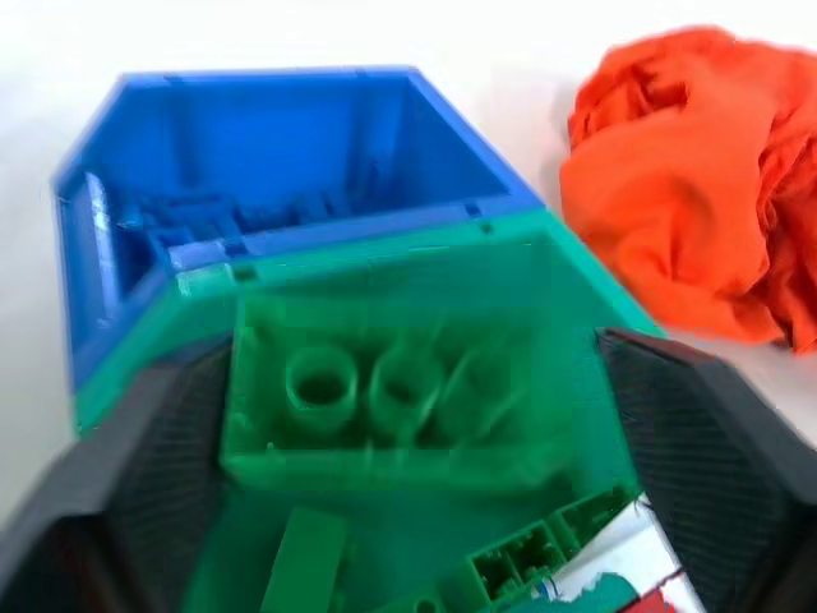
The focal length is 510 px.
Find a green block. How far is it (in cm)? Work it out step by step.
Position in the image: (313, 545)
Opposite edges: (276, 558), (336, 575)
Size in pixels = sqrt((336 - 276)^2 + (575 - 558)^2) = 62 px
Real size: about 1.6 cm
Distance = focal length * real size / size in pixels = 510 * 1.6 / 62 = 13.2 cm
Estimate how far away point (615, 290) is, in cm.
16.0
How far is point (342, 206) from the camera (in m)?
0.26
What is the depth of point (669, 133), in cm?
26.4
